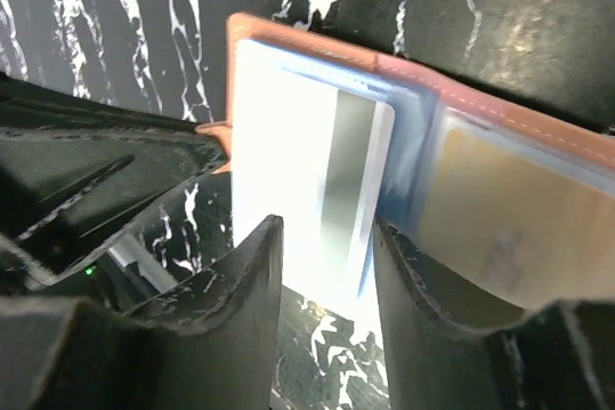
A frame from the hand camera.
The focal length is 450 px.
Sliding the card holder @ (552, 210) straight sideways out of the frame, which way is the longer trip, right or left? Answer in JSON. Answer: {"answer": "left"}
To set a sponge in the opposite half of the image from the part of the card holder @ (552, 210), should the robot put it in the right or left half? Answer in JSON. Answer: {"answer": "left"}
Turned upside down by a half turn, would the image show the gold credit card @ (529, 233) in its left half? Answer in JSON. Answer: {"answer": "yes"}
